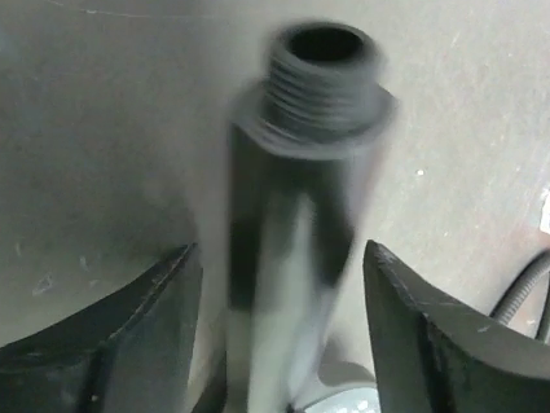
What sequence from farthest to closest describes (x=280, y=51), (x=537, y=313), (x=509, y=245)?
1. (x=537, y=313)
2. (x=509, y=245)
3. (x=280, y=51)

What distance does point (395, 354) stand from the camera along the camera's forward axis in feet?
0.335

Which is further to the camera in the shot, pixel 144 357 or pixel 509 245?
pixel 509 245

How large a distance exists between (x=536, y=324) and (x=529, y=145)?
31.4cm

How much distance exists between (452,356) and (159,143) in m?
0.087

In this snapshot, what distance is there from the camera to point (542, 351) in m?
0.071

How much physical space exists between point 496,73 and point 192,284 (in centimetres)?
19.0

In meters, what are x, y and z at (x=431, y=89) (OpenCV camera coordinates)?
(0.065, -0.048, 0.208)

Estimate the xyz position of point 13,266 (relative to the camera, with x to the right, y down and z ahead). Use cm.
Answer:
(-6.0, 1.4, 11.6)

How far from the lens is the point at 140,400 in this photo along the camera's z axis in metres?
0.089

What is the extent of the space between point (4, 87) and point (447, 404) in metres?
0.099

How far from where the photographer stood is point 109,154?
121 mm

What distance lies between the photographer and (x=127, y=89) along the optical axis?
4.63 inches

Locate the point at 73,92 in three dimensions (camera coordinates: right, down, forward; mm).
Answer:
(-44, -25, 109)

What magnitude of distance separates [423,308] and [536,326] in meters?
0.543

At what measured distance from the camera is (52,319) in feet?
0.424

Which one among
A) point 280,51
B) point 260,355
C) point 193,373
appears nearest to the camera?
point 280,51

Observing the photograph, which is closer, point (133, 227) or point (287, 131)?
point (287, 131)

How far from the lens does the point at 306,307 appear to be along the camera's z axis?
0.428 feet

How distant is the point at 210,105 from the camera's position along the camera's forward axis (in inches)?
5.34

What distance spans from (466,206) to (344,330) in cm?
10.5

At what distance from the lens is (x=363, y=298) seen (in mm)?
240

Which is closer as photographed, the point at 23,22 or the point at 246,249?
the point at 23,22
